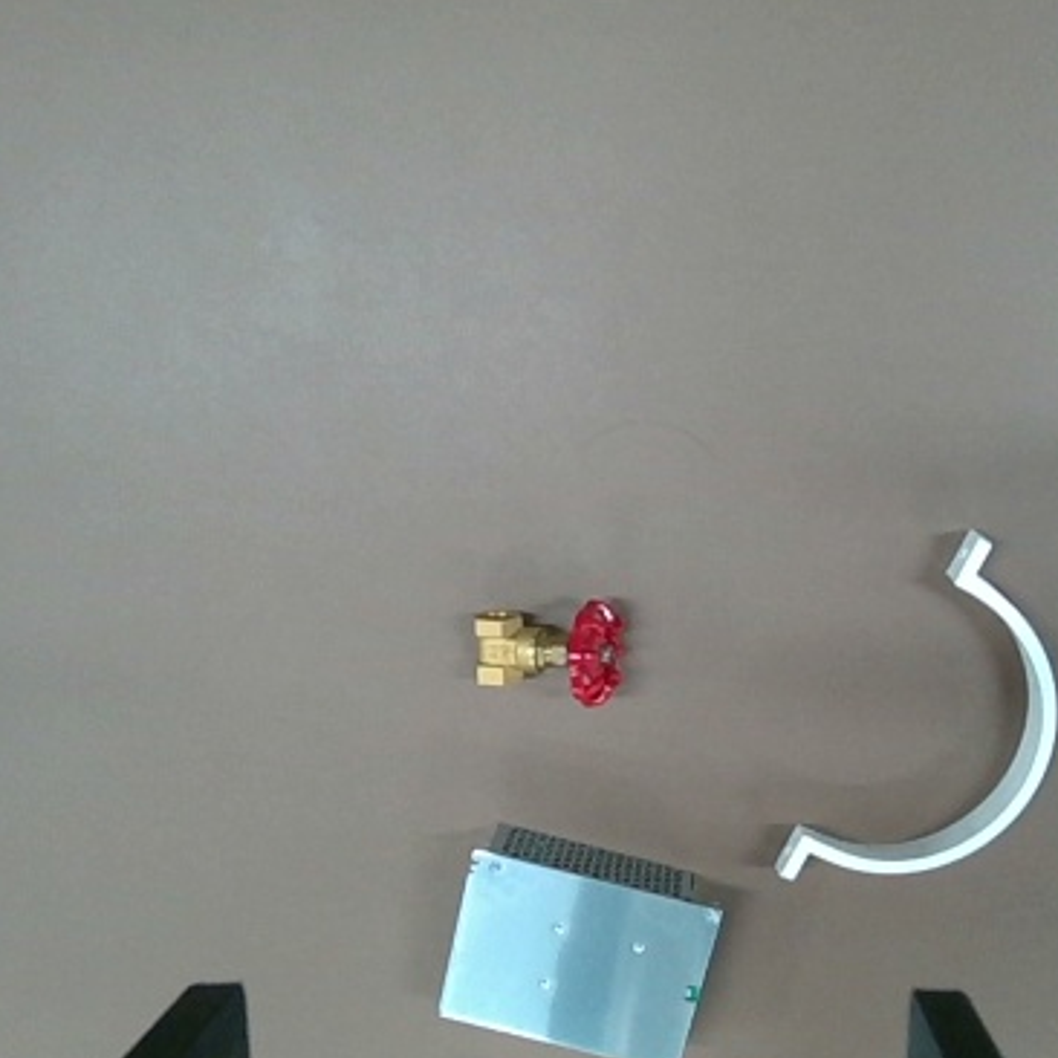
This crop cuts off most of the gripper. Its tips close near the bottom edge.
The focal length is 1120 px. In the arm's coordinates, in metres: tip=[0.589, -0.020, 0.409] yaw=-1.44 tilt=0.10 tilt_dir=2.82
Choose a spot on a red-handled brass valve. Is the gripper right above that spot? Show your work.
Red-handled brass valve: pixel (518, 646)
Where the gripper would land: (664, 605)
Gap right in the image: about -0.072 m
Gap up in the image: about -0.016 m
Image right, in the arm's axes = (cos(yaw), sin(yaw)) = (cos(-1.44), sin(-1.44)) = (0.130, -0.991)
Image up, in the arm's axes = (-sin(yaw), cos(yaw)) = (0.991, 0.130)
Move = gap right * image right + gap up * image up = -0.072 * (0.130, -0.991) + (-0.016) * (0.991, 0.130) = (-0.025, 0.069) m
New position = tip + move = (0.589, -0.020) + (-0.025, 0.069) = (0.564, 0.049) m
Distance to move = sqrt((-0.025)^2 + 0.069^2) = 0.073 m
Lined up (within 0.02 m)? 0.073 >= 0.02, so no
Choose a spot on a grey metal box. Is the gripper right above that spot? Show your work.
Grey metal box: pixel (585, 946)
Where the gripper would land: (664, 605)
Gap right in the image: about -0.042 m
Gap up in the image: about -0.171 m
Image right, in the arm's axes = (cos(yaw), sin(yaw)) = (cos(-1.44), sin(-1.44)) = (0.130, -0.991)
Image up, in the arm's axes = (-sin(yaw), cos(yaw)) = (0.991, 0.130)
Move = gap right * image right + gap up * image up = -0.042 * (0.130, -0.991) + (-0.171) * (0.991, 0.130) = (-0.175, 0.019) m
New position = tip + move = (0.589, -0.020) + (-0.175, 0.019) = (0.414, -0.001) m
Distance to move = sqrt((-0.175)^2 + 0.019^2) = 0.176 m
Lined up (within 0.02 m)? 0.176 >= 0.02, so no
